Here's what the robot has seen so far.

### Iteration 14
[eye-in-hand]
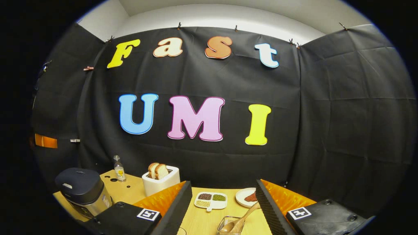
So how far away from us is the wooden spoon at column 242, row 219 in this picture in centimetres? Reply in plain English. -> That's 29.8 cm.
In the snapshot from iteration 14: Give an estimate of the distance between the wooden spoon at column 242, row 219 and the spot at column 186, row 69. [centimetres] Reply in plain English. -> I'd say 97.3 cm.
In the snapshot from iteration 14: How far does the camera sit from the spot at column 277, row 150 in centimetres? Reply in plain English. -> Its depth is about 84.9 cm.

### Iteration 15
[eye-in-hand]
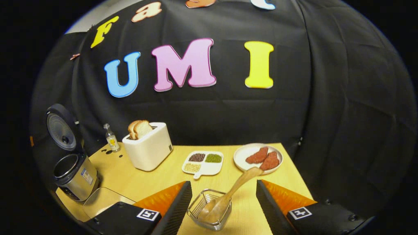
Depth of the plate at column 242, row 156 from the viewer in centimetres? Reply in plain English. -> Roughly 51.3 cm.

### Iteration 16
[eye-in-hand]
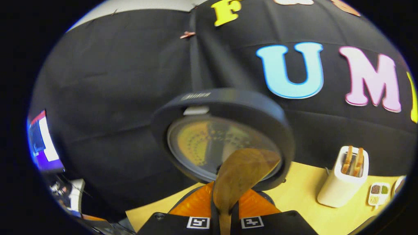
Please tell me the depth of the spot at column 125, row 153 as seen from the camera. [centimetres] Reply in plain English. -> 80.6 cm or so.
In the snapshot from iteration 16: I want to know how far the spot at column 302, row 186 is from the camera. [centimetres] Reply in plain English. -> Somewhere near 35.0 cm.
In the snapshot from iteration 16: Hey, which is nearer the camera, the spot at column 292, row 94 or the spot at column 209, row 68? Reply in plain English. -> The closer one is the spot at column 292, row 94.
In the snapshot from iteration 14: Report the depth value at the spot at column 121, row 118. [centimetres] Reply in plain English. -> Somewhere near 77.5 cm.
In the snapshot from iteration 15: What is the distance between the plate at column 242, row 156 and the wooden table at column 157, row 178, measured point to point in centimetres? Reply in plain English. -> About 36.1 cm apart.
